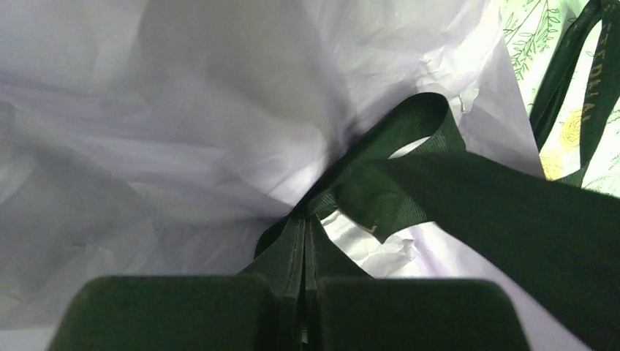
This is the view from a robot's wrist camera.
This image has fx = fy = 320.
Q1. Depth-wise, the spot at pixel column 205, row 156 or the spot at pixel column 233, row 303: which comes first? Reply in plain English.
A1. The spot at pixel column 233, row 303, it seems.

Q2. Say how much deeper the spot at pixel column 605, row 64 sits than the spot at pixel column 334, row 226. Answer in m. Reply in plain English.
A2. It's 0.033 metres farther away.

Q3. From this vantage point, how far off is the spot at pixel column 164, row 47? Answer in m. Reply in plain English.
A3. Depth: 0.117 metres.

